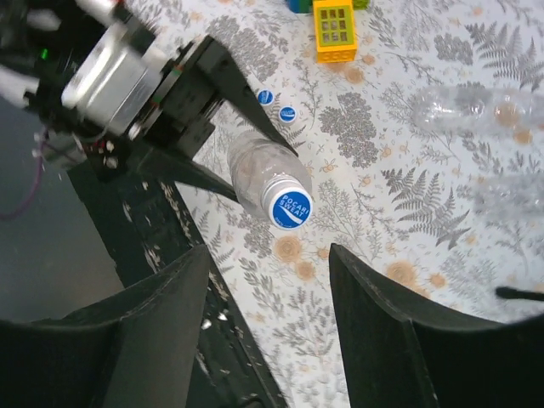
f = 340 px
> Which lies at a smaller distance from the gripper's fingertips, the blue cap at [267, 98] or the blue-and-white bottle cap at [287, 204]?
The blue-and-white bottle cap
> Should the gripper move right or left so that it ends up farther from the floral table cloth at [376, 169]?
Left
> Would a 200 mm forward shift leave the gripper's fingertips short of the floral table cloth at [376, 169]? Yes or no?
Yes
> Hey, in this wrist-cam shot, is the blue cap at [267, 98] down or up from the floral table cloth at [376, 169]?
Up
